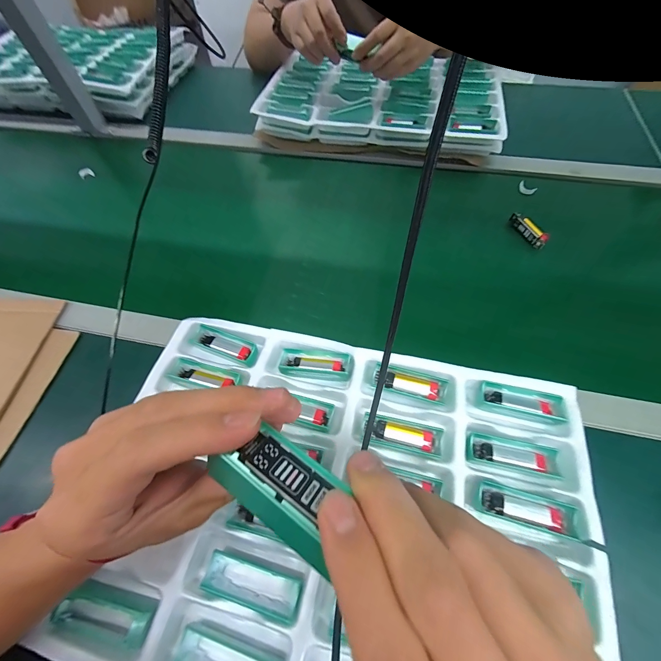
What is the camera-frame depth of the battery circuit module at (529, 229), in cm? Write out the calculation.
Opposite edges: (510, 215), (545, 244)
Physical span across the line of sight: about 7.0 cm
Span in pixels = sqrt((545 - 510)^2 + (244 - 215)^2) = 45 px
Focal length: about 310 px
Depth = focal length * physical span / span in pixels = 310 * 7.0 / 45 = 48.2 cm
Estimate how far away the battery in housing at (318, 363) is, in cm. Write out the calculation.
Opposite edges: (285, 361), (343, 366)
Physical span across the line of sight: about 6.8 cm
Span in pixels = sqrt((343 - 285)^2 + (366 - 361)^2) = 58 px
Depth = focal length * physical span / span in pixels = 310 * 6.8 / 58 = 36.3 cm
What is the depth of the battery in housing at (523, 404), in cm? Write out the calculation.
Opposite edges: (480, 392), (565, 412)
Physical span across the line of sight: about 9.2 cm
Span in pixels = sqrt((565 - 480)^2 + (412 - 392)^2) = 87 px
Depth = focal length * physical span / span in pixels = 310 * 9.2 / 87 = 32.8 cm
